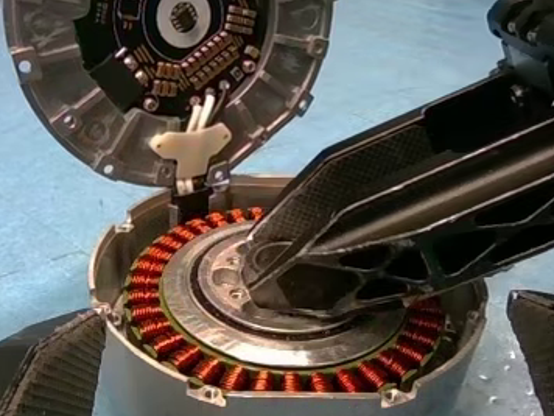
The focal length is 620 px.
How far does the spot at <375, 331> lie from the point of view of this shot? Measure in inches. A rough figure will do. Write numbers in words. Answer: Five inches
Find the distance between the spot at <298, 296> and the camera. Measure in inches. A rough figure will do. Write numbers in words. Answer: Five inches
Relative to the camera, is the spot at <371, 376> farther off than the spot at <386, 131>? True or false? Answer: False
What is the true 3D distance from the spot at <86, 217> to the spot at <298, 296>? Measure in inches. A rough figure will do. Write numbers in words. Answer: Four inches
What's the z-distance of the spot at <86, 217> from the camera? Measure in inches. A rough figure will do. Write numbers in words. Answer: Eight inches
What distance is there between the spot at <371, 376> and the spot at <84, 102>? Measure in inches. A rough figure will do. Write numbers in words. Answer: Four inches
